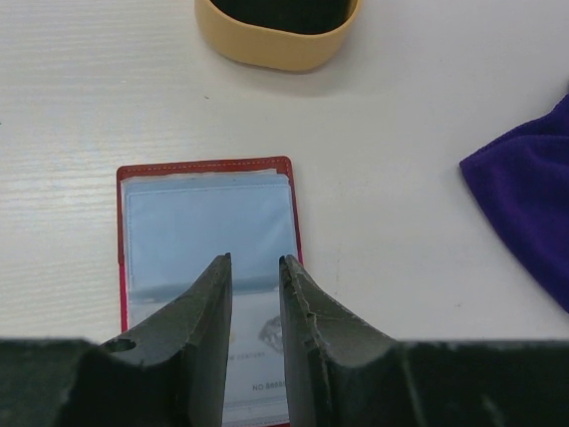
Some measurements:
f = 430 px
[request] Work out how far left or right the card holder at (203, 210) is from the claw. Report lengths in centimetres. No need to be exact. Don't use digits.
[reply] three centimetres left
[request] Let me know the depth of the oval tan tray at (253, 45). Report lengths in centimetres. No need to be exact. Don't use digits.
[reply] twenty-six centimetres
[request] Determine if the end effector, advanced 16 centimetres along its pointing direction, would still be short of the card holder at (203, 210). Reply YES or NO.
[reply] NO
